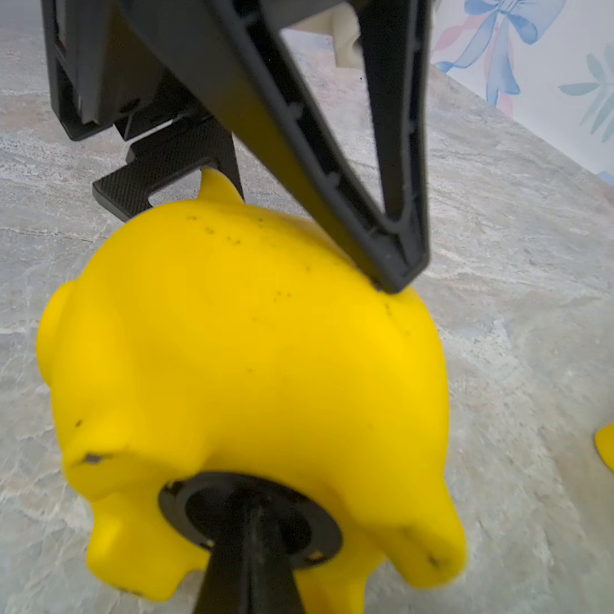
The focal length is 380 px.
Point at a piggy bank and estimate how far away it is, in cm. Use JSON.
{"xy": [225, 352], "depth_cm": 7.6}
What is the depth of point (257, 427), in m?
0.076
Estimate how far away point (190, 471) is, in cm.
7.7
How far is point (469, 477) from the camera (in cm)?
17.6
